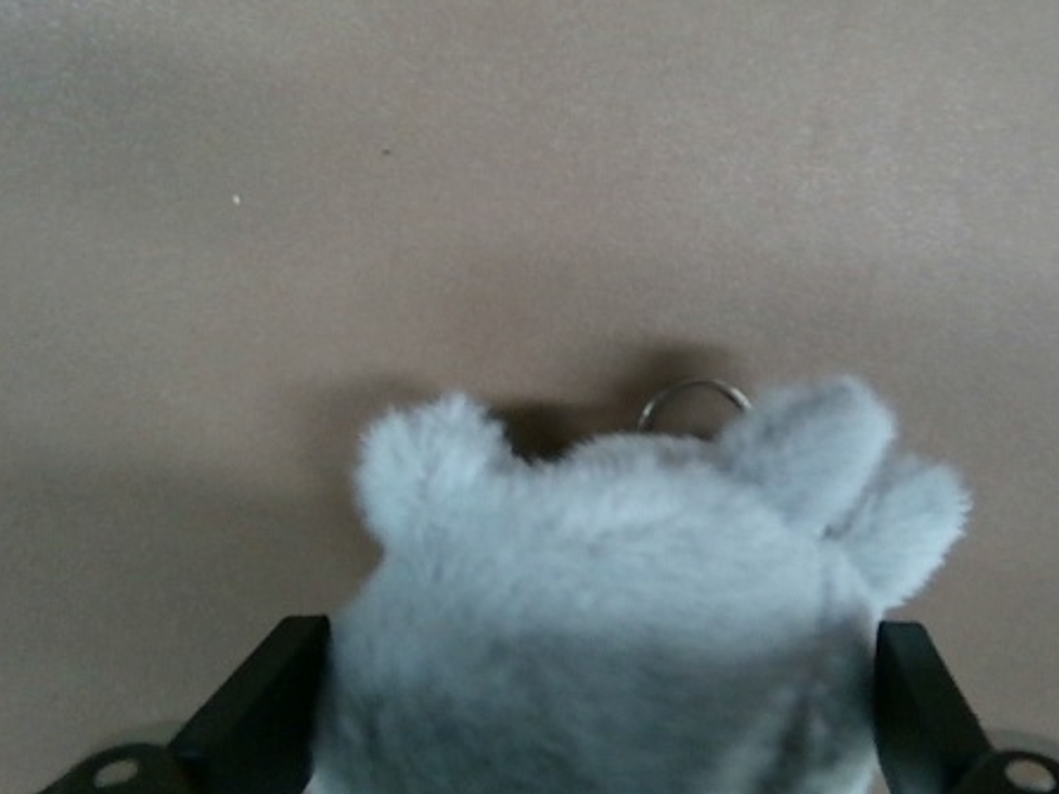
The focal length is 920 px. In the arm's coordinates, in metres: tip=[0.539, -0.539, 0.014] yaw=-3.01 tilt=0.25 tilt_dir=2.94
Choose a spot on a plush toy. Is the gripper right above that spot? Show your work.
Plush toy: at (598, 671)
Where the gripper would land: (603, 672)
Gap right in the image ≈ -0.007 m
Gap up in the image ≈ 0.022 m
Image right, in the arm's axes = (cos(yaw), sin(yaw)) = (cos(-3.01), sin(-3.01)) = (-0.991, -0.131)
Image up, in the arm's axes = (-sin(yaw), cos(yaw)) = (0.131, -0.991)
Move = gap right · image right + gap up · image up = -0.007 · (-0.991, -0.131) + 0.022 · (0.131, -0.991) = (0.010, -0.021) m
New position = tip + move = (0.539, -0.539) + (0.010, -0.021) = (0.549, -0.560) m
Length of the move = √(0.010² + (-0.021)²) = 0.023 m
Lined up (within 0.02 m)? 0.023 ≥ 0.02, so no
